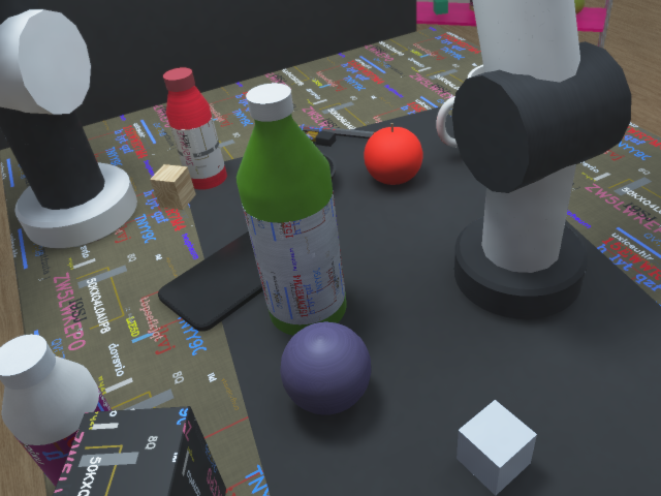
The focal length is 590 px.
What depth does the camera see the pencil at 338,131 at? A rough figure will do. Answer: 0.76m
Need depth of the bottle at 193,130 from the camera. A rough figure will do. Answer: 0.65m
Which of these is closer to the viewer: pixel 440,243 or the block at 495,446? Answer: The block at 495,446
How far does the camera sit from pixel 135,196? A rough figure will do. Answer: 0.68m
